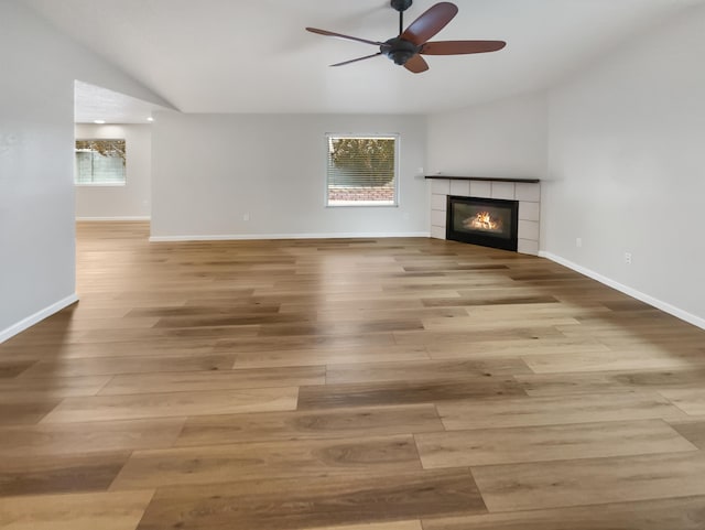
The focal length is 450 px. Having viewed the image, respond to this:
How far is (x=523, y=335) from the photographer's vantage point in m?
3.28

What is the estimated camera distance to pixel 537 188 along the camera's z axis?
6336 mm

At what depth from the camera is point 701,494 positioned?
1618 mm

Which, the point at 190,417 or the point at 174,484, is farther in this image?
the point at 190,417

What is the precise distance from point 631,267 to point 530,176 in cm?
247

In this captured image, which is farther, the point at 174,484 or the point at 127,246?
the point at 127,246

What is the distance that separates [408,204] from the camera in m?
8.31

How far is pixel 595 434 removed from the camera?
201cm

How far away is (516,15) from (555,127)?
2353 mm

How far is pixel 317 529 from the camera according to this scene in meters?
1.47

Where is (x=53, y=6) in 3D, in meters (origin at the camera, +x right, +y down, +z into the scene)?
(-2.31, -2.00, 3.43)

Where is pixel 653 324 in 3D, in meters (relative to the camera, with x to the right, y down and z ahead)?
(2.39, 0.47, 3.53)

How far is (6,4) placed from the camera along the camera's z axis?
10.3 ft

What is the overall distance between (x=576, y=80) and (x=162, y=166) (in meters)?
6.53

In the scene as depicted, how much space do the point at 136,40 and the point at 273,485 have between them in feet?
14.6

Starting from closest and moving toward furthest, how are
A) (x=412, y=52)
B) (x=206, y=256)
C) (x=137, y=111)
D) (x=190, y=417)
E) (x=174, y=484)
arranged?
1. (x=174, y=484)
2. (x=190, y=417)
3. (x=412, y=52)
4. (x=206, y=256)
5. (x=137, y=111)

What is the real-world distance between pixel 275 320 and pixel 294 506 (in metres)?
2.18

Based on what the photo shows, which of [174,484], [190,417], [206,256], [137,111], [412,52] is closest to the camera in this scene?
[174,484]

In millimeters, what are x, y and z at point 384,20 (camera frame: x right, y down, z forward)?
(295, -2223, 4047)

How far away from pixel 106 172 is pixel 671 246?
455 inches

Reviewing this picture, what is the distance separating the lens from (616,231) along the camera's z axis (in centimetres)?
459

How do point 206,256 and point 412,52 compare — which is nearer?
point 412,52

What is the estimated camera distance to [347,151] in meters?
8.24
